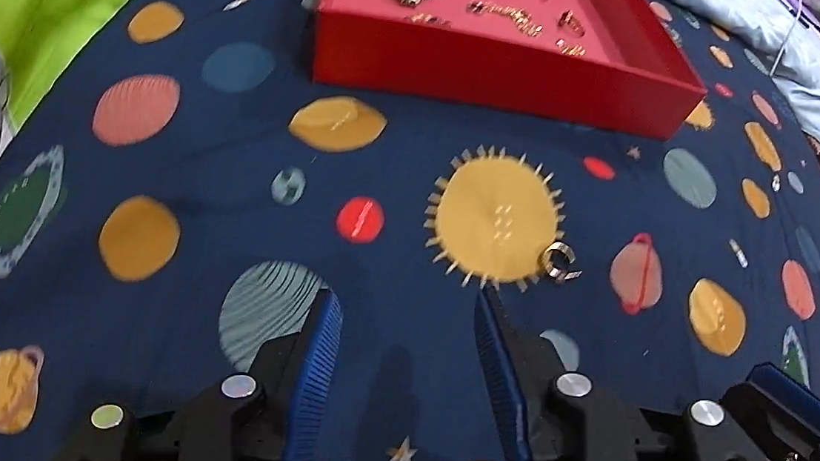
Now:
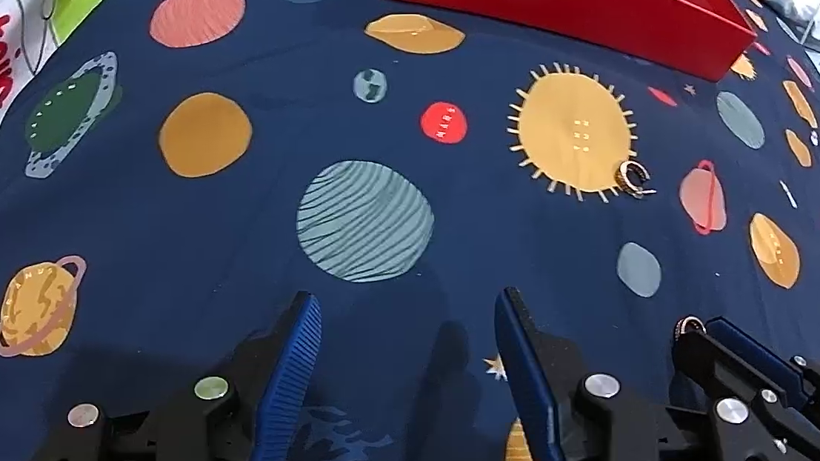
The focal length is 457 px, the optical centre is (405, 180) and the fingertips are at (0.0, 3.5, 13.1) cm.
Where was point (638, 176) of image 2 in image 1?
[563, 259]
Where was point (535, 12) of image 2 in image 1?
[466, 88]
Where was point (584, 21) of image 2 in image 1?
[519, 95]
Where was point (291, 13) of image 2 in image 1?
[221, 105]
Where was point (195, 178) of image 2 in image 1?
[131, 281]
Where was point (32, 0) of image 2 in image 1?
out of view
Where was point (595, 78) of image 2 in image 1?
[522, 159]
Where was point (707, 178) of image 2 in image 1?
[642, 252]
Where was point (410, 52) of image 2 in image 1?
[327, 151]
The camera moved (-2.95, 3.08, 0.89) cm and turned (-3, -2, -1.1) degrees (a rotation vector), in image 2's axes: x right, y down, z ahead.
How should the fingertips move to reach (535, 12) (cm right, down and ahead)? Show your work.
Same point in image 1: (466, 88)
Lens distortion: too large to triangulate
Depth by eye ~ 23.2 cm
Right of the camera ~ 7.2 cm
Down from the camera ~ -9.2 cm
From the fingertips = (right, down, depth) - fingertips = (7.2, -9.2, 23.2) - (0.0, 3.5, 13.1) = (7.2, -12.7, 10.1) cm
Is that point where the fingertips would close? no
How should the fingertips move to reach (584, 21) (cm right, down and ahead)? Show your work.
Same point in image 1: (519, 95)
Lens distortion: too large to triangulate
Depth by eye ~ 23.4 cm
Right of the camera ~ 10.2 cm
Down from the camera ~ -9.0 cm
From the fingertips = (right, down, depth) - fingertips = (10.2, -9.0, 23.4) - (0.0, 3.5, 13.1) = (10.2, -12.5, 10.3) cm
Is that point where the fingertips would close? no
